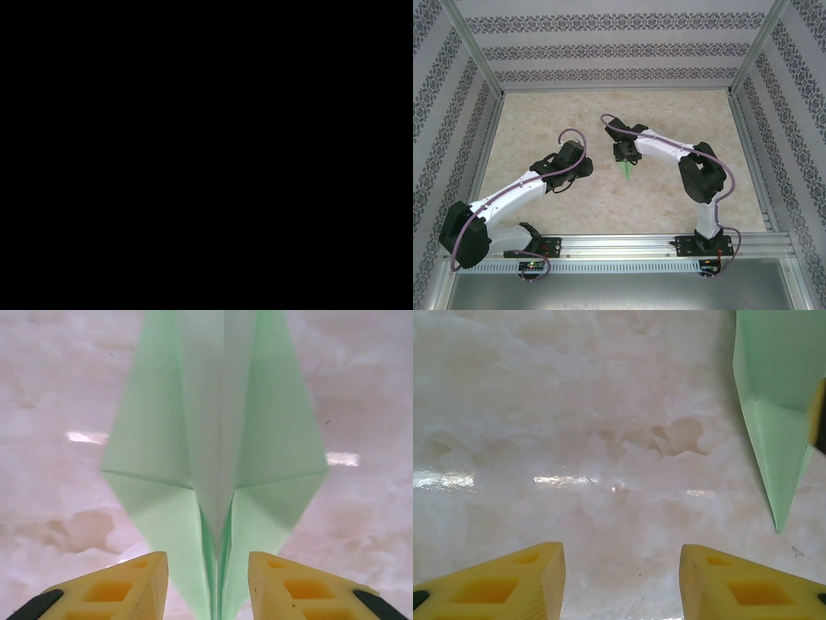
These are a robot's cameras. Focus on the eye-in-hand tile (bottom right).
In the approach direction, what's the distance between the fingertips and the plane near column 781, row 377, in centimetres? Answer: Roughly 17.7 centimetres
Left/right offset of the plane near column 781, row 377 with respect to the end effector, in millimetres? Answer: Right 120 millimetres
